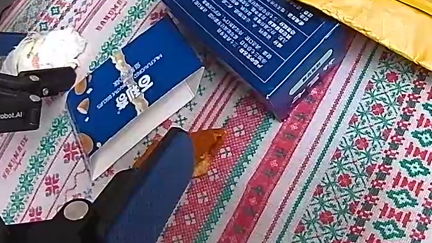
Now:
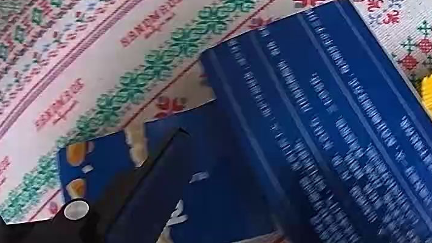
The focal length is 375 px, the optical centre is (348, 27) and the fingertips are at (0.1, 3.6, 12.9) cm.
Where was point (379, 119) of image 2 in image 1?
out of view
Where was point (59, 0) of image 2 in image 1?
[46, 26]
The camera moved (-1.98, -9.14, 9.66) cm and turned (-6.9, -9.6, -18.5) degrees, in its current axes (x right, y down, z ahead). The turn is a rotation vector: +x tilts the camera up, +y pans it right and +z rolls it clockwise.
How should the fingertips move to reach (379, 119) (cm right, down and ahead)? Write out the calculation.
In image 1: out of view, so can't triangulate
Estimated depth: about 10.9 cm
Right of the camera = (x - centre x) * depth / focal length = (379 - 348) * 10.9 / 375 = 0.9 cm
Down from the camera = (y - centre y) * depth / focal length = (119 - 27) * 10.9 / 375 = 2.7 cm
Offset = (right, down, depth) - fingertips = (0.9, 2.7, 10.9) - (0.1, 3.6, 12.9) = (0.8, -0.9, -2.0) cm
Would closing now pinch that exact spot? maybe
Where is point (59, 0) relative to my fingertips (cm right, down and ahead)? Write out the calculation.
In image 1: (46, 26)
Lens distortion: too large to triangulate
Estimated depth: about 18.0 cm
Right of the camera: about -17.8 cm
Down from the camera: about -1.7 cm
Offset = (right, down, depth) - fingertips = (-17.8, -1.7, 18.0) - (0.1, 3.6, 12.9) = (-17.9, -5.3, 5.1) cm
Would closing now pinch that exact spot? no
